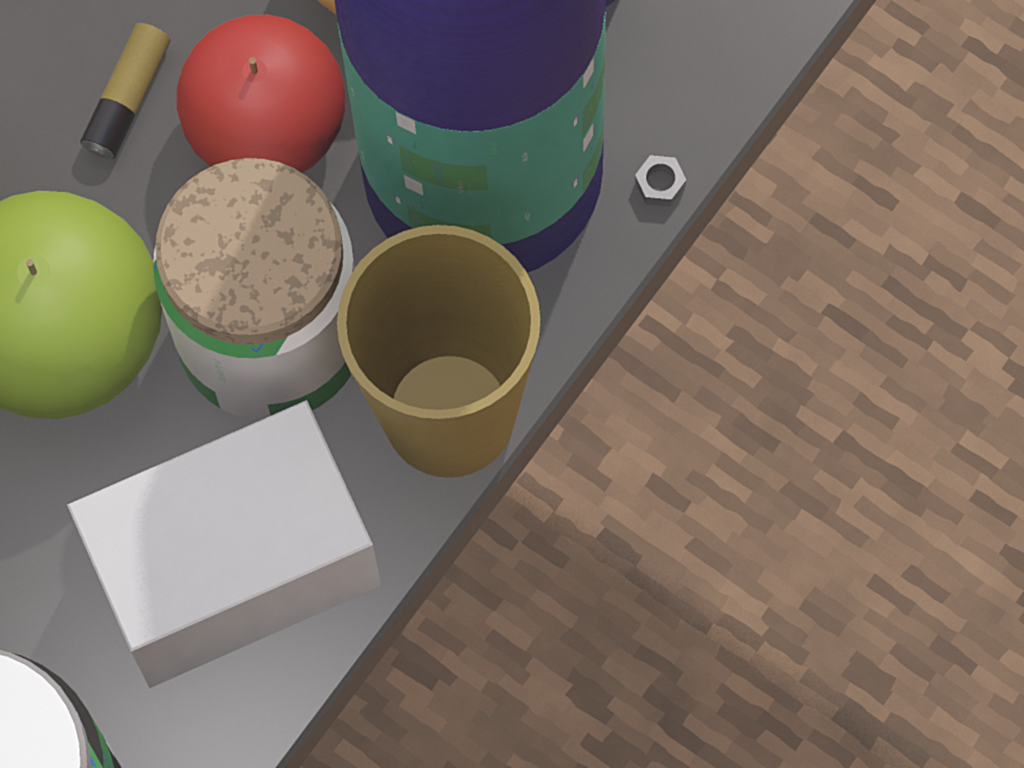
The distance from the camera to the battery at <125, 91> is 5 feet.
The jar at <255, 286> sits 4 feet from the camera.
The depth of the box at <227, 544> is 4 feet.
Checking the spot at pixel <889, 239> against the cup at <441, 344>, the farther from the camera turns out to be the spot at pixel <889, 239>.
